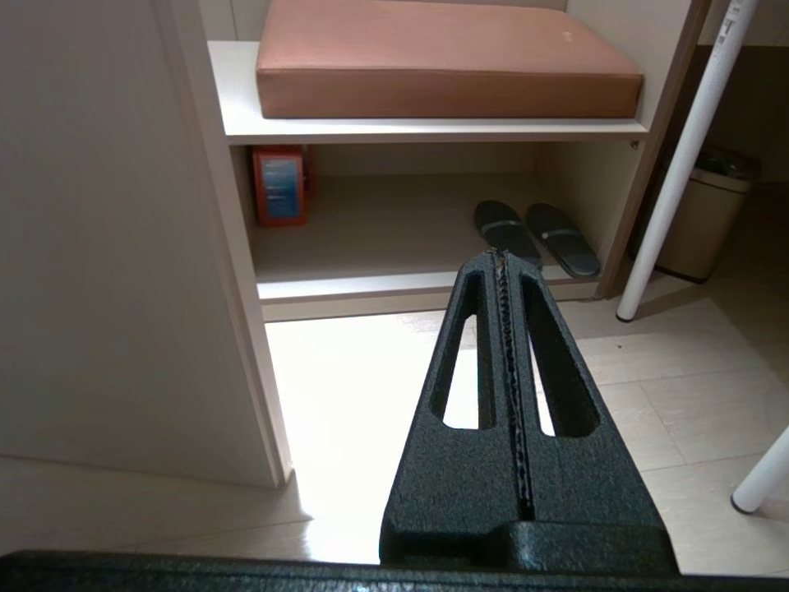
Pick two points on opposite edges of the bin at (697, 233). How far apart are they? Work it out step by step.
Physical size ~ 32.2 cm
Edge pixels: (678, 277), (734, 153)
Size in pixels = sqrt((734 - 678)**2 + (277 - 153)**2) = 136 px
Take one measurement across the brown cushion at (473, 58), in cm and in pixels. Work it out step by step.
Physical size ~ 69.4 cm
Edge pixels: (258, 58), (628, 58)
Size in pixels = 628 - 258 = 370 px
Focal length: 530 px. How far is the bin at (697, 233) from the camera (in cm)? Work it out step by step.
Depth = focal length * physical size / size in pixels = 530 * 32.2 / 136 = 125.5 cm
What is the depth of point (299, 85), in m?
0.881
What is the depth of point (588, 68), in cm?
97.4
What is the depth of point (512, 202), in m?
1.430
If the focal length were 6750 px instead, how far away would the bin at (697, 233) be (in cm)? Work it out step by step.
Depth = focal length * physical size / size in pixels = 6750 * 32.2 / 136 = 1598.2 cm
